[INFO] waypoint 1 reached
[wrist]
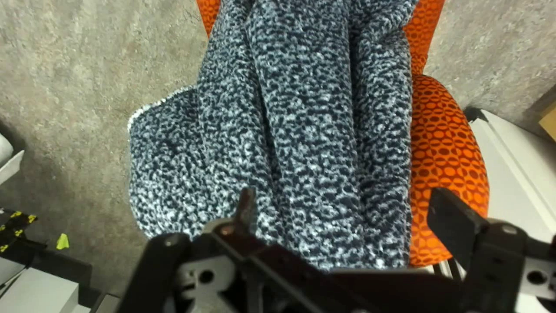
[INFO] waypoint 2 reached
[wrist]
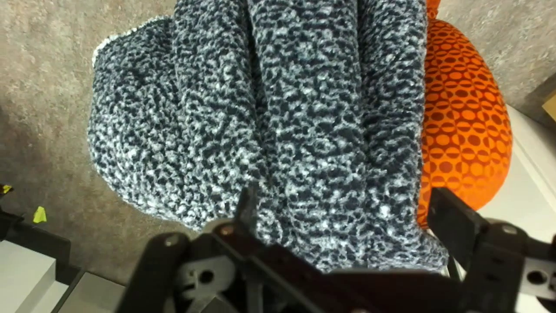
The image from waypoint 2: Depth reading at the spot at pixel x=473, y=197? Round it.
approx. 0.31 metres

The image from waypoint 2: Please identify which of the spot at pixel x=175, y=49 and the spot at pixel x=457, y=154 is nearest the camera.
the spot at pixel x=457, y=154

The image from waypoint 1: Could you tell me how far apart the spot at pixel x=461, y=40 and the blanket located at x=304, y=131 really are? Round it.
approx. 1.03 metres

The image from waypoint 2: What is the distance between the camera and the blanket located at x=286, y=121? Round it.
approx. 0.29 metres

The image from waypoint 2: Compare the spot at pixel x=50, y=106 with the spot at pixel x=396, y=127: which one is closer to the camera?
the spot at pixel x=396, y=127

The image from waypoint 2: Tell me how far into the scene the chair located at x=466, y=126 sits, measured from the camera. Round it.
approx. 0.32 metres

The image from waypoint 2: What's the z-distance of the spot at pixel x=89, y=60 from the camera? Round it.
approx. 1.40 metres

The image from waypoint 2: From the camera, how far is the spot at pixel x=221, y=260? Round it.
approx. 0.11 metres

